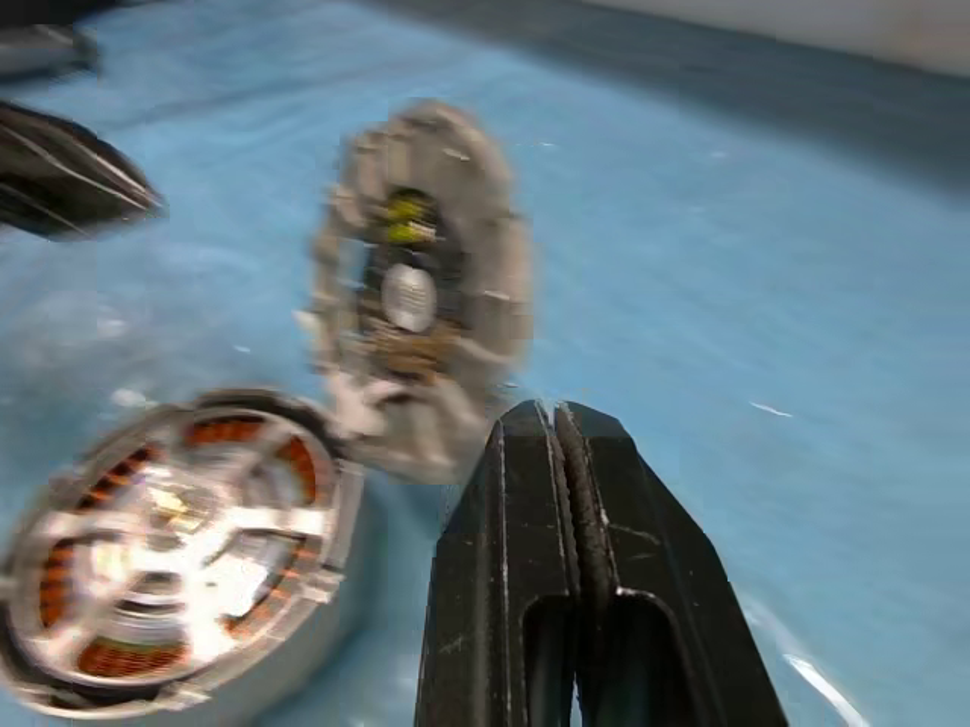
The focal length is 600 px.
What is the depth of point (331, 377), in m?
0.173
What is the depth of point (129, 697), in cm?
12.6
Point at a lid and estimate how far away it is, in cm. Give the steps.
Position in the image: (422, 291)
Edge pixels: (419, 103), (419, 480)
Size in pixels = 480 - 103 = 377 px
Actual size ≈ 8.9 cm
Depth = focal length · actual size / size in pixels = 600 · 8.9 / 377 = 14.2 cm
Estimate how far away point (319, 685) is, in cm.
15.9
